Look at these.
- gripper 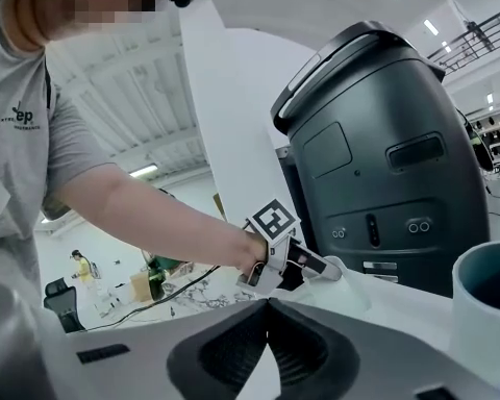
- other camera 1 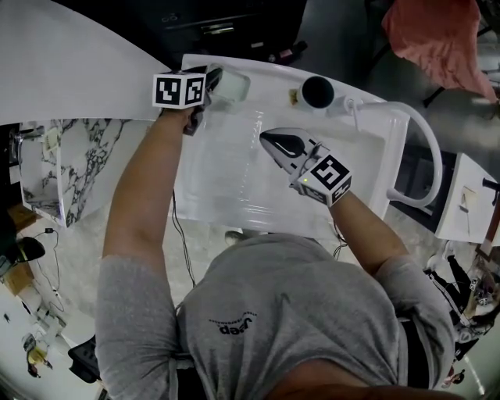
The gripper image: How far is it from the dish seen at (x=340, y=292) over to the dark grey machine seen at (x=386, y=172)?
Estimated: 11.4 inches.

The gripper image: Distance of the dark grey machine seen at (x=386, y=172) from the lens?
Maybe 11.4 inches.

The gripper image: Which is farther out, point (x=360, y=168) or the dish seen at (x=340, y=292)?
Point (x=360, y=168) sits farther back.

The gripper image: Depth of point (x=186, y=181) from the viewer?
I'd say 166.9 inches.

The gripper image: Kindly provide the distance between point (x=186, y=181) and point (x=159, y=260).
The distance is about 119.2 inches.

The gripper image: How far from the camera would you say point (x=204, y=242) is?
About 9.4 inches.

